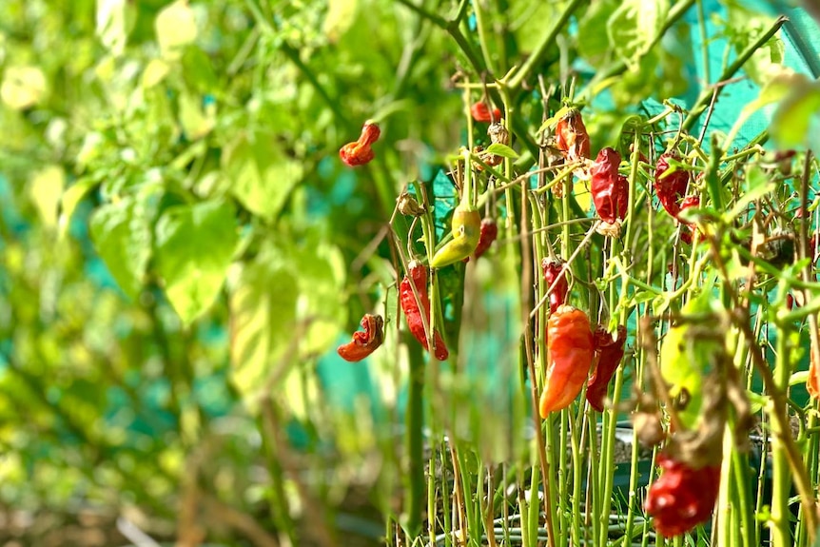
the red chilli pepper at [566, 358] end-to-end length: 2 inches
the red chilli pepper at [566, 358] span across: 1 inch
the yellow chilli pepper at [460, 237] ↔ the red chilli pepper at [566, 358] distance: 3 inches
